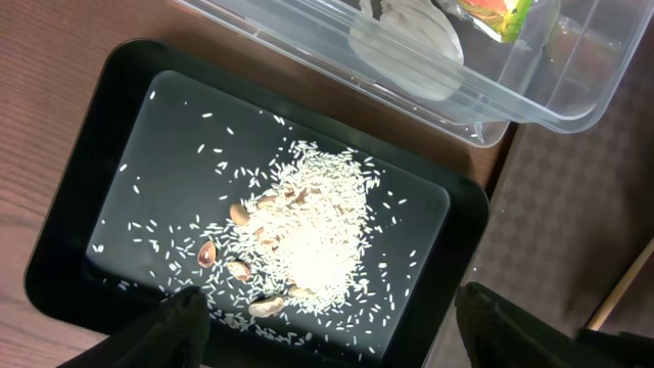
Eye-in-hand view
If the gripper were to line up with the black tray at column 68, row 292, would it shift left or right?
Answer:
left
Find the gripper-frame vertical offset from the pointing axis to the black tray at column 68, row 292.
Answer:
9.8 cm down
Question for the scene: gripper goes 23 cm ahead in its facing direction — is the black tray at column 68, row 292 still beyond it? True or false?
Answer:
false
